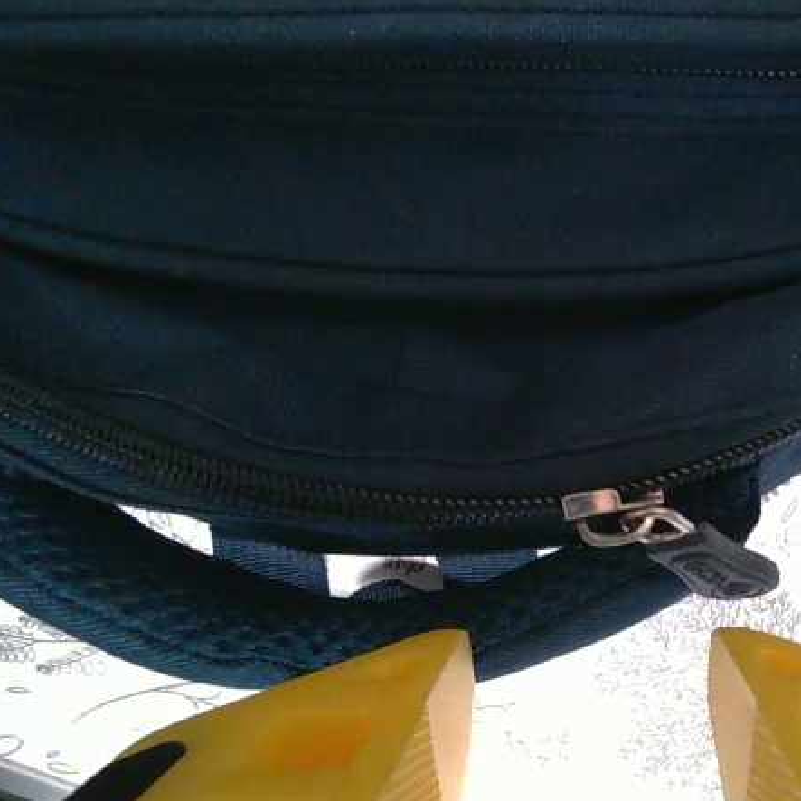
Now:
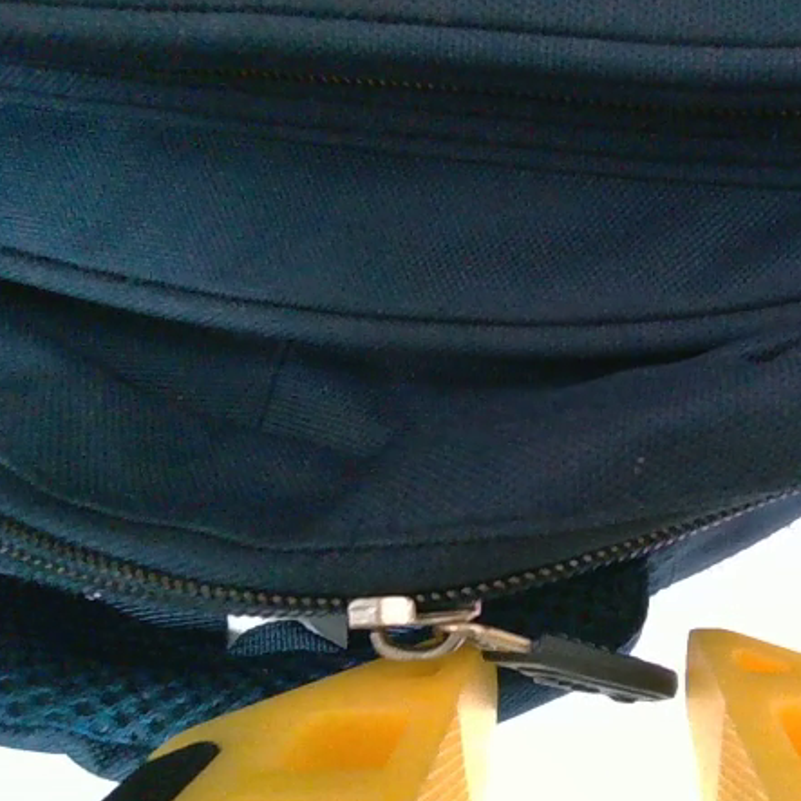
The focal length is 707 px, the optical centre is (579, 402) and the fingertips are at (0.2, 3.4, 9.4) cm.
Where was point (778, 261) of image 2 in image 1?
out of view
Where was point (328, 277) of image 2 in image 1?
[459, 244]
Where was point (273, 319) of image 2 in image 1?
[412, 285]
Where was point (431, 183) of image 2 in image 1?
[543, 154]
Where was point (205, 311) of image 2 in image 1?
[347, 284]
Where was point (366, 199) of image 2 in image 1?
[486, 173]
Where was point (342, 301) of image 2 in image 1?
[476, 263]
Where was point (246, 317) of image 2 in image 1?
[387, 286]
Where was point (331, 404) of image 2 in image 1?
[468, 357]
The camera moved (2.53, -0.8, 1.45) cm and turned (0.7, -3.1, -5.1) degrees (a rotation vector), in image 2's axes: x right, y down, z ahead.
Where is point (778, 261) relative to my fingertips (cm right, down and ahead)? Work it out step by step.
In image 1: out of view, so can't triangulate
Estimated depth ≈ 10.4 cm
Right of the camera = (x − centre x) × depth / focal length = (778 − 579) × 10.4 / 707 = 2.9 cm
Down from the camera = (y − centre y) × depth / focal length = (261 − 402) × 10.4 / 707 = -2.1 cm
Offset = (right, down, depth) − fingertips = (2.9, -2.1, 10.4) − (0.2, 3.4, 9.4) = (2.7, -5.5, 1.0) cm
Would the fingertips close on that exact spot? no
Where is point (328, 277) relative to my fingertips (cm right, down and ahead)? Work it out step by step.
In image 1: (459, 244)
Lens distortion: small
Without the rotation = (459, 244) rotated by (-0.7, 3.1, 5.1) degrees = (512, 246)
Parallax in x = 512 − 328 = 184 px
Pixels from centre = 512 − 579 = -67 px
Depth = (focal length × move right − pixels from centre × move ahead) / parallax = (707 × 2.53 − (-67) × 1.45) / 184 = (1788.71 − (-97.15)) / 184 = 1885.86 / 184 = 10.2 cm
Right of the camera = (x − centre x) × depth / focal length = (328 − 579) × 10.2 / 707 = -3.6 cm
Down from the camera = (y − centre y) × depth / focal length = (277 − 402) × 10.2 / 707 = -1.8 cm
Offset = (right, down, depth) − fingertips = (-3.6, -1.8, 10.2) − (0.2, 3.4, 9.4) = (-3.8, -5.2, 0.8) cm
Would the fingertips close on that exact spot? no
